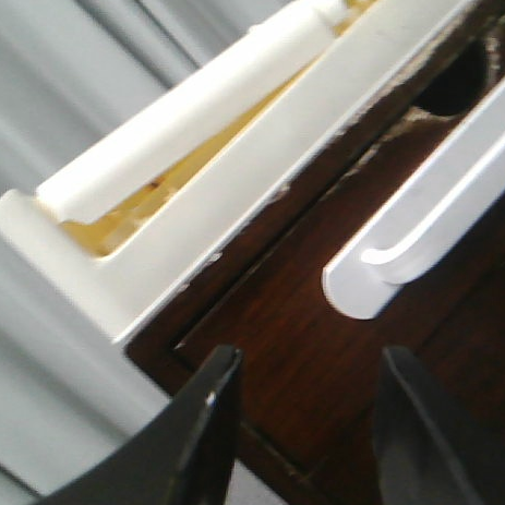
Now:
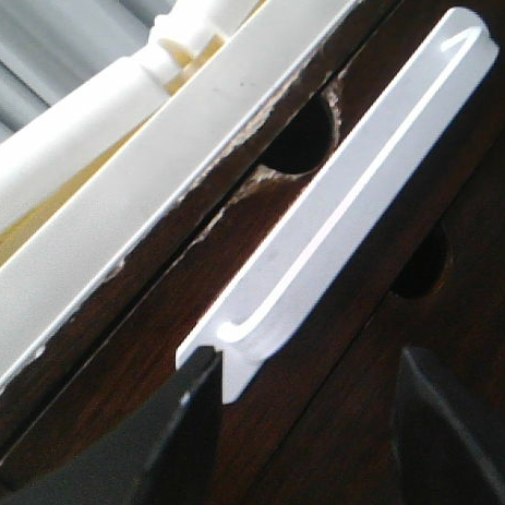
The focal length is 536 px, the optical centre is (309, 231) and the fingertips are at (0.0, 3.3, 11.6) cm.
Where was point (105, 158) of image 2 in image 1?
[275, 93]
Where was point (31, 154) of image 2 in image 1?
[215, 86]
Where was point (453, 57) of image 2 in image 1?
out of view
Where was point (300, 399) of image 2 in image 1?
[430, 325]
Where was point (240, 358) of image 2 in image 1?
[381, 280]
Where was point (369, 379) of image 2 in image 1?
[495, 315]
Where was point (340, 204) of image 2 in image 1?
[492, 146]
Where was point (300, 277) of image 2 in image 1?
[448, 212]
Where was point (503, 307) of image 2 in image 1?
out of view
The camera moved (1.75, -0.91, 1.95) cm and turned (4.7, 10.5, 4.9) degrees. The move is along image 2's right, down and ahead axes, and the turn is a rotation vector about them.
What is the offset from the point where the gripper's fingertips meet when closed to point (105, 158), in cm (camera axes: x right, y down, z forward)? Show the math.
In image 1: (275, 93)
Lens distortion: small
Corrected for the turn = (275, 93) rotated by (-4.7, -10.5, -4.9) degrees = (166, 143)
Parallax in x = 166 - 105 = 61 px
Pixels from centre = 166 - 309 = -143 px
Depth = (focal length * move right - pixels from centre * move ahead) / parallax = (536 * 1.75 - (-143) * 1.95) / 61 = (938 - (-278.85)) / 61 = 1216.85 / 61 = 19.9 cm
Right of the camera = (x - centre x) * depth / focal length = (105 - 309) * 19.9 / 536 = -7.6 cm
Down from the camera = (y - centre y) * depth / focal length = (158 - 231) * 19.9 / 536 = -2.7 cm
From the fingertips = (right, down, depth) - fingertips = (-7.6, -2.7, 19.9) - (0.0, 3.3, 11.6) = (-7.6, -6.0, 8.3) cm
Between the fingers? no
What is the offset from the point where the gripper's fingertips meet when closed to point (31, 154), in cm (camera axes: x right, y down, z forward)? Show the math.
In image 1: (215, 86)
Lens distortion: small
Corrected for the turn = (215, 86) rotated by (-4.7, -10.5, -4.9) degrees = (101, 139)
Parallax in x = 101 - 31 = 70 px
Pixels from centre = 101 - 309 = -208 px
Depth = (focal length * move right - pixels from centre * move ahead) / parallax = (536 * 1.75 - (-208) * 1.95) / 70 = (938 - (-405.6)) / 70 = 1343.6 / 70 = 19.2 cm
Right of the camera = (x - centre x) * depth / focal length = (31 - 309) * 19.2 / 536 = -10.0 cm
Down from the camera = (y - centre y) * depth / focal length = (154 - 231) * 19.2 / 536 = -2.8 cm
From the fingertips = (right, down, depth) - fingertips = (-10.0, -2.8, 19.2) - (0.0, 3.3, 11.6) = (-10.0, -6.1, 7.6) cm
Between the fingers? no
